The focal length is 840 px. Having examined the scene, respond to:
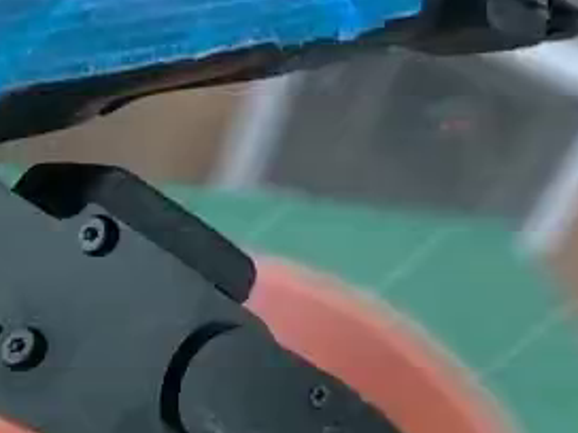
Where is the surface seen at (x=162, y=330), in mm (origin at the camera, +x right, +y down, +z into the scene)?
(-13, 12, 93)

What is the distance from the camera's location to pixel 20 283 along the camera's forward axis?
0.082 metres

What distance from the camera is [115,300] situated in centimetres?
8.9

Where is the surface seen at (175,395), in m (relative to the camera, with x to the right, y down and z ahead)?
(-0.012, 0.019, 0.093)

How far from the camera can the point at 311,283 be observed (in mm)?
308

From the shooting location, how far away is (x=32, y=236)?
3.25 inches

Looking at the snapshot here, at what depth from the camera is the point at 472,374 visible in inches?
17.04

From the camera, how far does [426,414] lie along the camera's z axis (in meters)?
0.296

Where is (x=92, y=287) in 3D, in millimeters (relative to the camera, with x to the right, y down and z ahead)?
(-19, 7, 87)

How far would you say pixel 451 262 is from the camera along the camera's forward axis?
50.7 centimetres

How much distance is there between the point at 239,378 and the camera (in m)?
0.098

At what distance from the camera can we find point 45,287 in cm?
8.4
